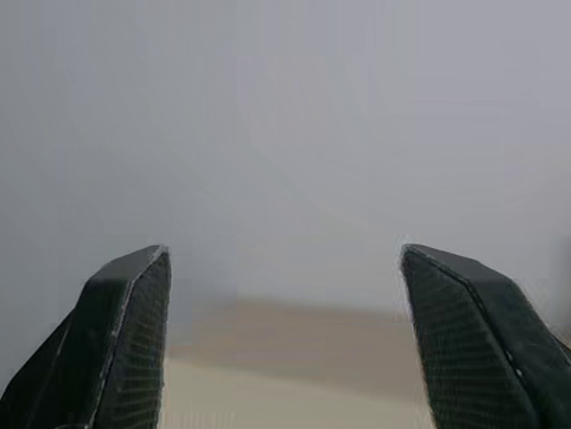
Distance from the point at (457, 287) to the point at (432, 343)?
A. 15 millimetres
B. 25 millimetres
A
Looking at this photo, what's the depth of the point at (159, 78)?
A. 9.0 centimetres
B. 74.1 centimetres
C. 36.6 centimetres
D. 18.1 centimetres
B
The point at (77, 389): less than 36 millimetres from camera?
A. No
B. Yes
A
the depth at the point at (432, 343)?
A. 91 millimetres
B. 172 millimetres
A
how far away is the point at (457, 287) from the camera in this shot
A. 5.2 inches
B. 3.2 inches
B
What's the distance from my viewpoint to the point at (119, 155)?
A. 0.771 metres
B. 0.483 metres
A
